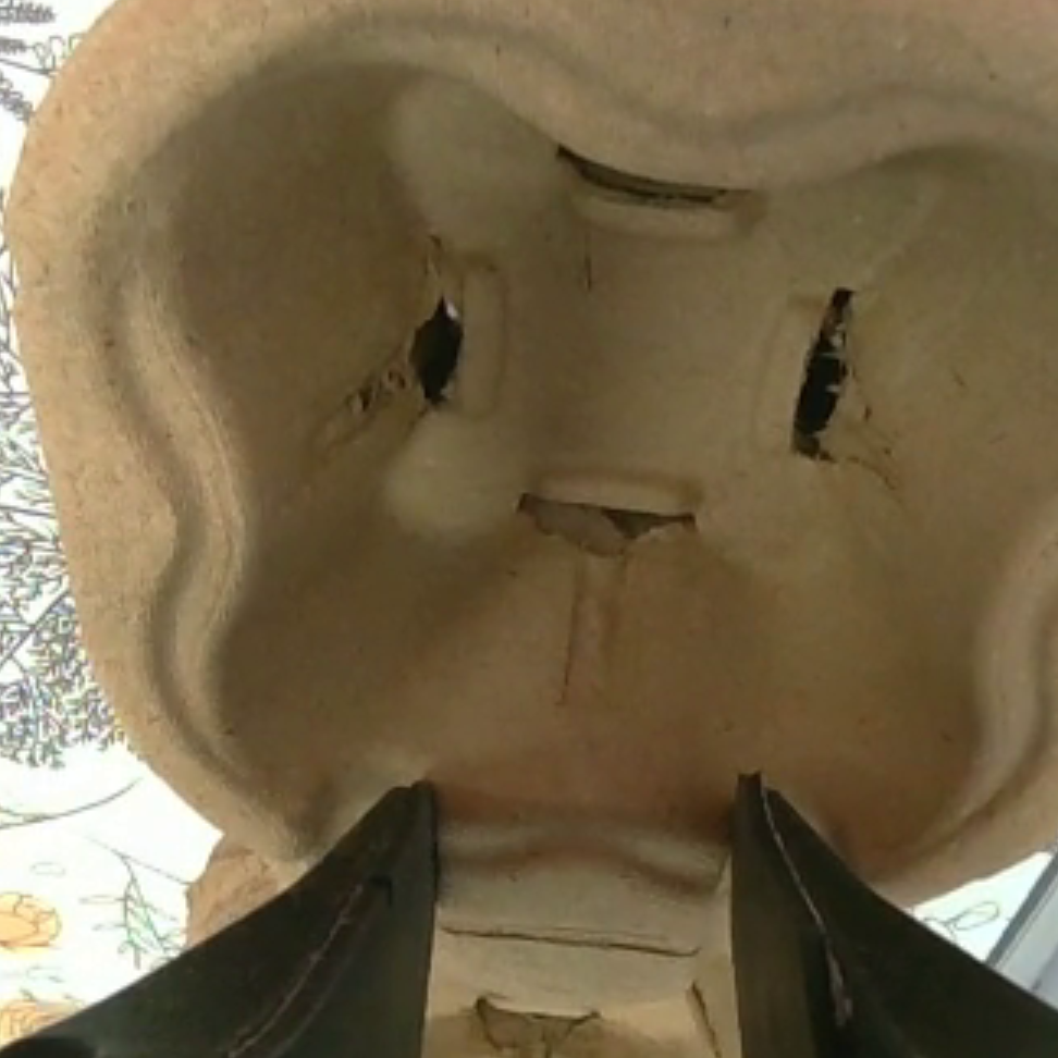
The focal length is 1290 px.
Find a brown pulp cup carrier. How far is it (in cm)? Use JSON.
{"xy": [651, 324], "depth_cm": 15.0}
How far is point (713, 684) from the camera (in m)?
0.154
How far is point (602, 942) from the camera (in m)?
0.150
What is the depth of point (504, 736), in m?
0.149
